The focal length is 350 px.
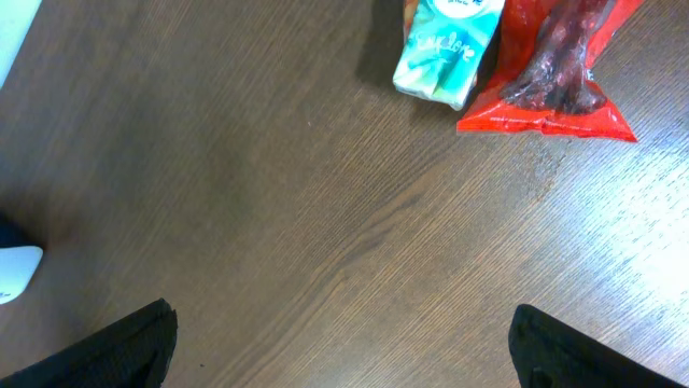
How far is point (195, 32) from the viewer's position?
1.080ft

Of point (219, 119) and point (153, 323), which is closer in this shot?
point (153, 323)

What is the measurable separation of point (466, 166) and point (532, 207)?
6.1 cm

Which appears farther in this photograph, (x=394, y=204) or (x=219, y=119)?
(x=219, y=119)

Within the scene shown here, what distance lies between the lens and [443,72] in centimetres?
23.5

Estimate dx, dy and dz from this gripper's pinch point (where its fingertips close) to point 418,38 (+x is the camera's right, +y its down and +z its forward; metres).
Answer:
(0.053, -0.141, 0.143)

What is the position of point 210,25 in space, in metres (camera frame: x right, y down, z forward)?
(-0.123, -0.157, 0.325)

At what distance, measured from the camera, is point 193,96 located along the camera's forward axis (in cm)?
33.6

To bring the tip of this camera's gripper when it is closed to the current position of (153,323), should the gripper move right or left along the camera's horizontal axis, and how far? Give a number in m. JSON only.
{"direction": "left", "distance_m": 0.046}

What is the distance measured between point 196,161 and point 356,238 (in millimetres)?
174

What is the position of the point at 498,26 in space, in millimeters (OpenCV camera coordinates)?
(117, -123, 257)

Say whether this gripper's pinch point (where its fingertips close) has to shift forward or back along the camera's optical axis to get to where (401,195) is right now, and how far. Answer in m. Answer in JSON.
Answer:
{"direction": "forward", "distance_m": 0.207}

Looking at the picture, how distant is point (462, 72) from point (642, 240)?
0.634 feet

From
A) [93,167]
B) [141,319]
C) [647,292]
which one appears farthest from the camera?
[93,167]

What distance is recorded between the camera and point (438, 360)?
30.9 cm

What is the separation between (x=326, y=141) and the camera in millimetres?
311

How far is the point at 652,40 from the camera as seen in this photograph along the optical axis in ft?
0.82

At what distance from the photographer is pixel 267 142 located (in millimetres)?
324

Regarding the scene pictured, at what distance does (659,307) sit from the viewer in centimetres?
26.8

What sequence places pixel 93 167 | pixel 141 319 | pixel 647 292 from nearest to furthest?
pixel 141 319
pixel 647 292
pixel 93 167

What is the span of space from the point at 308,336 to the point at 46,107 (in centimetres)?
37.3

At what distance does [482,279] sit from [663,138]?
6.63 inches

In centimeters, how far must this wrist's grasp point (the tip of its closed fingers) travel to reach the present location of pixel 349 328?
24.7

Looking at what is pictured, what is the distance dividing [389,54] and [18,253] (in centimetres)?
43.5

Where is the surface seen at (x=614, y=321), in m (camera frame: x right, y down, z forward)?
(0.217, 0.102, 0.275)

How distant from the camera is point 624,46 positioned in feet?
0.83

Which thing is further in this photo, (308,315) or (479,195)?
(308,315)
